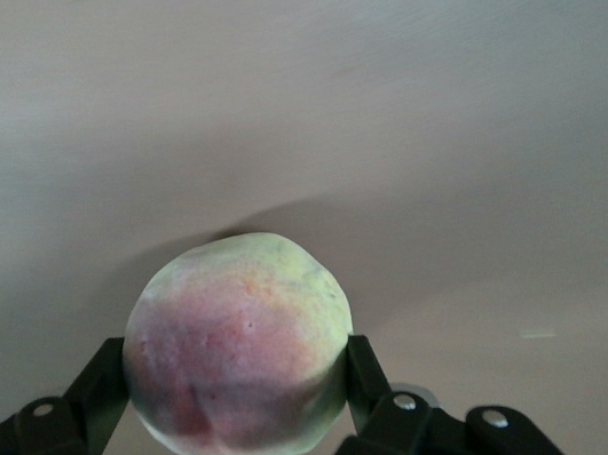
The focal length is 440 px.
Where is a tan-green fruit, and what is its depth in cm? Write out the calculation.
Pixel: (238, 329)
Endpoints: (124, 347), (344, 347)
Size in pixels = 344 - 124 = 220 px
Real size ≈ 6.9 cm
Distance = focal length * real size / size in pixels = 440 * 6.9 / 220 = 13.8 cm
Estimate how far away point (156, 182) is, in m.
0.181
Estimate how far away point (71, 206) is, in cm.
18.2
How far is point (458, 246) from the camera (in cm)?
19.2
